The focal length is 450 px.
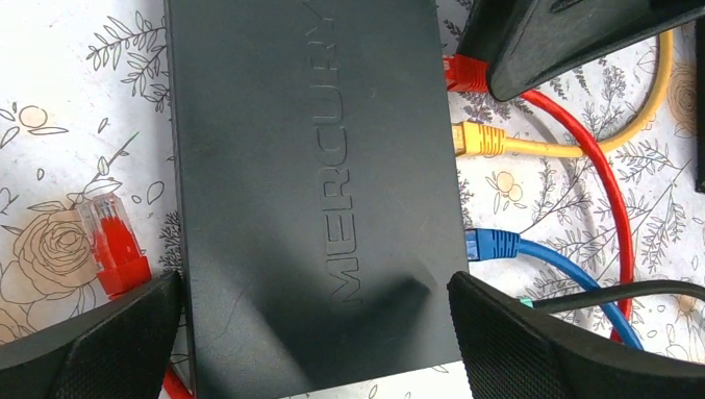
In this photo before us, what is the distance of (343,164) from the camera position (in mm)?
152

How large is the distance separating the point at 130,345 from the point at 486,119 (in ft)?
0.58

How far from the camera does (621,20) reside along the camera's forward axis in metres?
0.17

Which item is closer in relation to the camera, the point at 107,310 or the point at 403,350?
the point at 107,310

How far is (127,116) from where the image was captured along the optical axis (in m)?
0.15

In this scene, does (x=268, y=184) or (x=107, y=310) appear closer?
(x=107, y=310)

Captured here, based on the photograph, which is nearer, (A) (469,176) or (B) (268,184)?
(B) (268,184)

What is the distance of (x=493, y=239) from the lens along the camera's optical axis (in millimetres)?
190

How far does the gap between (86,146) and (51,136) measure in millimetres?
11

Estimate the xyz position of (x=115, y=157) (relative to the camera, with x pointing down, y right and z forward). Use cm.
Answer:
(-1.4, -8.0, 14.7)

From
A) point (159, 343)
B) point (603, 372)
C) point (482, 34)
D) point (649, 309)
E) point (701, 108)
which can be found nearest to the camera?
point (603, 372)

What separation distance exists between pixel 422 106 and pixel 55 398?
0.14 m

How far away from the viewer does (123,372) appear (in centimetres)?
10.0

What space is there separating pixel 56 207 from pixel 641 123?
0.918 ft

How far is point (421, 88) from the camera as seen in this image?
170mm

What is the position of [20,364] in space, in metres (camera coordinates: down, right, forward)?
(0.027, -0.054, 0.068)

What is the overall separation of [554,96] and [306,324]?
17.7 centimetres

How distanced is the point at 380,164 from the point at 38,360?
0.11 meters

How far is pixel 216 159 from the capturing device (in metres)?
0.14

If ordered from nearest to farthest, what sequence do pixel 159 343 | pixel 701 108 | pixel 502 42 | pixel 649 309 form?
pixel 159 343 → pixel 502 42 → pixel 649 309 → pixel 701 108

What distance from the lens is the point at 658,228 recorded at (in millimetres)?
253

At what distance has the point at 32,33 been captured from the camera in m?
0.14

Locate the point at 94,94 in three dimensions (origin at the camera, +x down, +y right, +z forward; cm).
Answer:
(-3.6, -8.7, 14.7)
